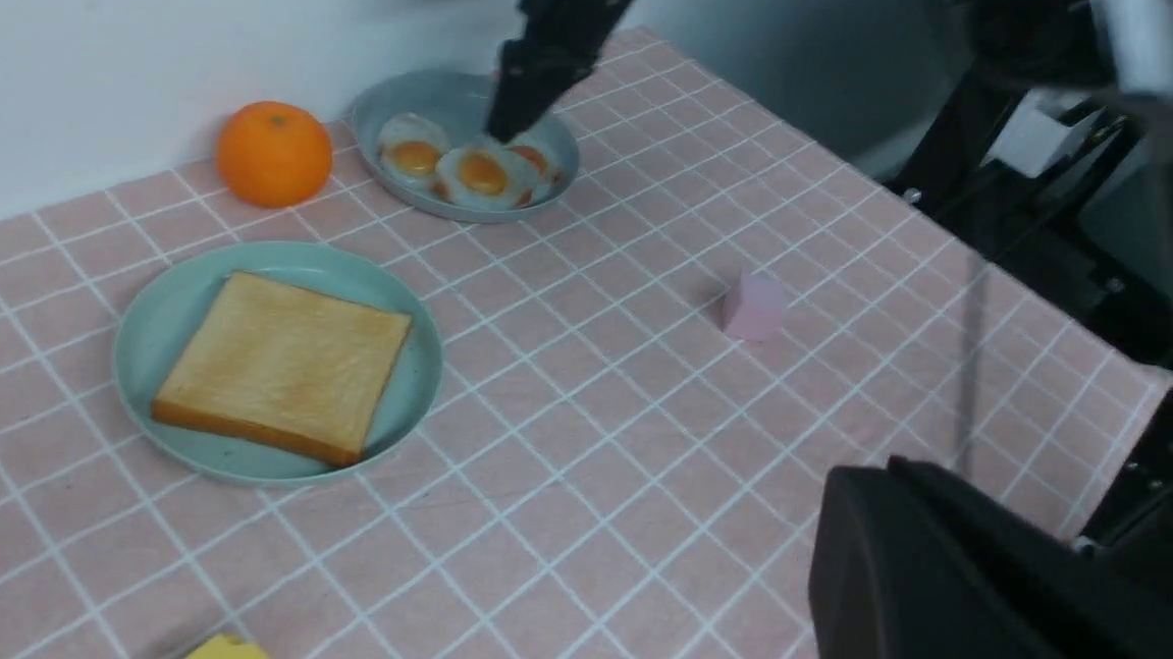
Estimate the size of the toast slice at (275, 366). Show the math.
True size ~ 11.5 cm
Edge pixels: (188, 343), (381, 394)
Apparent size = sqrt((381 - 188)**2 + (394 - 343)**2) = 200 px
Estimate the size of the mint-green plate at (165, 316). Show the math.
True size ~ 19.6 cm
Edge pixels: (113, 364), (441, 364)
Apparent size = 441 - 113 = 328 px
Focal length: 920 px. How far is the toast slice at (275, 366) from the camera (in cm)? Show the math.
Distance = focal length * true size / apparent size = 920 * 11.5 / 200 = 52.9 cm
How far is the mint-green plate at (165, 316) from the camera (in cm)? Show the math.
Distance = focal length * true size / apparent size = 920 * 19.6 / 328 = 55.0 cm
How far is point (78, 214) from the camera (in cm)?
64.6
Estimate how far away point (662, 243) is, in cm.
80.1
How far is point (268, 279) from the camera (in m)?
0.59
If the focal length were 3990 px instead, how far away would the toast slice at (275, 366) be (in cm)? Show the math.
Distance = focal length * true size / apparent size = 3990 * 11.5 / 200 = 229.4 cm
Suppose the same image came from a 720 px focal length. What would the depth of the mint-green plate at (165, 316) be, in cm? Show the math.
Distance = focal length * true size / apparent size = 720 * 19.6 / 328 = 43.0 cm
